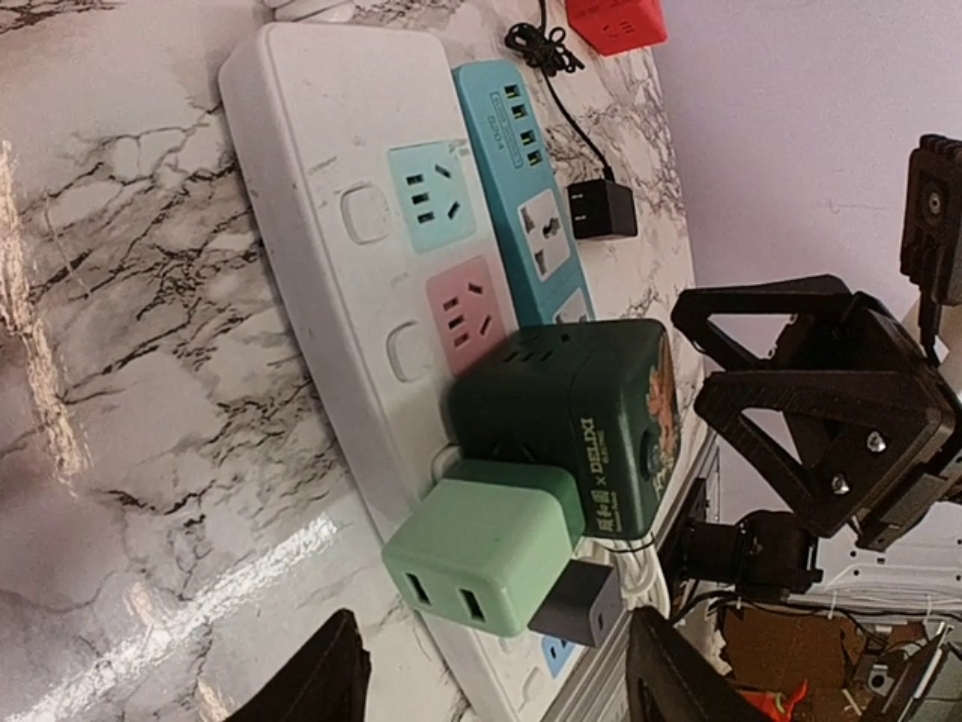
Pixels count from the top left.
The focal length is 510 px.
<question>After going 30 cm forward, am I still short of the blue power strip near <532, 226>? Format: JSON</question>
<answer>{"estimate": false}</answer>
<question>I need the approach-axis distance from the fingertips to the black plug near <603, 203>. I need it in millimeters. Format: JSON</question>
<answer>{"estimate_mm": 240}</answer>
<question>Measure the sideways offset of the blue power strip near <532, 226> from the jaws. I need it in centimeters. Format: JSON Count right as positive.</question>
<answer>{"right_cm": 1.6}</answer>
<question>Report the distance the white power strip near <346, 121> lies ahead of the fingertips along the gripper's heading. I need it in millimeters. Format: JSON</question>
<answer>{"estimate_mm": 80}</answer>
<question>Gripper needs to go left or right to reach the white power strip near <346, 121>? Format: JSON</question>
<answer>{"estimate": "left"}</answer>
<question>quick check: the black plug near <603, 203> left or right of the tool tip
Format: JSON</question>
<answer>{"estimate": "right"}</answer>
